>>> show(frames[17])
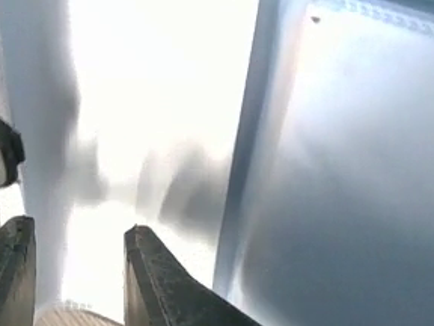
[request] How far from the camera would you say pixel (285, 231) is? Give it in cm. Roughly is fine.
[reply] 13
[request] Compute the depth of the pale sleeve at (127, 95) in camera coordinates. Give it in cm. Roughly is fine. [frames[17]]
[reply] 14
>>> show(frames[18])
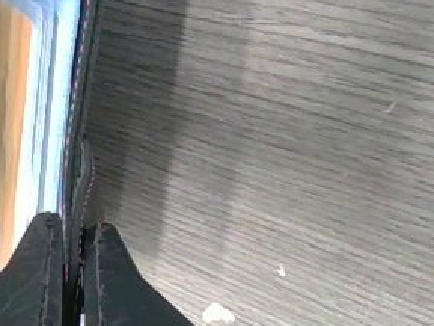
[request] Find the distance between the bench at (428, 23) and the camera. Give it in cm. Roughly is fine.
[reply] 17
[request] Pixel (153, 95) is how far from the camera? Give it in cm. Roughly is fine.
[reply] 20
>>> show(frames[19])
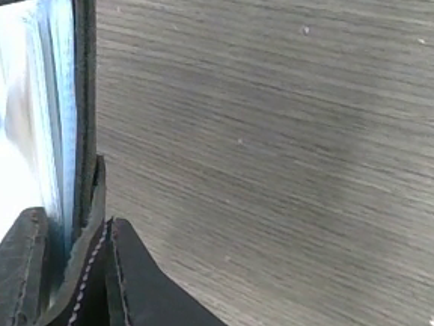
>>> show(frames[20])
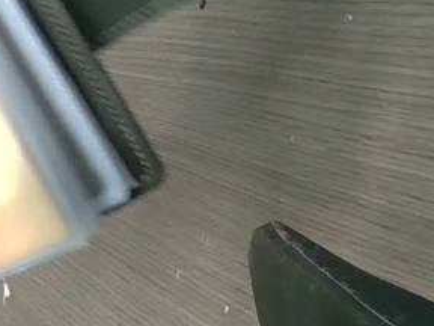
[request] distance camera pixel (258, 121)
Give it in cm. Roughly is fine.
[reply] 30
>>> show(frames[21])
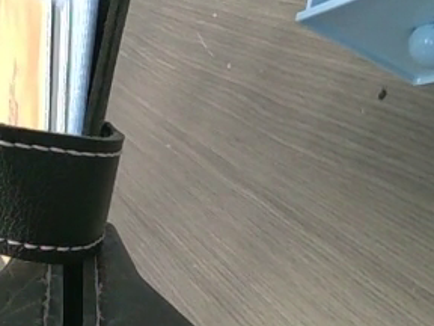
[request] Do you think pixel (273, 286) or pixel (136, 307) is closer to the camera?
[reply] pixel (136, 307)
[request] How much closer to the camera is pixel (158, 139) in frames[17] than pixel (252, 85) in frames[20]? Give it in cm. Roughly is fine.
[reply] 16
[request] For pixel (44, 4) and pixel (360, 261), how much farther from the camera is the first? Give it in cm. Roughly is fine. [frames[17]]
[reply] 2
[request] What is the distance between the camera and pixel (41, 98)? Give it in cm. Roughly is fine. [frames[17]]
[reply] 15
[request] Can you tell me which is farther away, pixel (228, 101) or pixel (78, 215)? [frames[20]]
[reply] pixel (228, 101)
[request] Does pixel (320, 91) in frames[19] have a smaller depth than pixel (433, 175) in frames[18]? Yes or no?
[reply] No.
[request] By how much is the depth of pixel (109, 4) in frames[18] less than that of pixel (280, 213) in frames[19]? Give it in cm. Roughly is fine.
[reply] 7
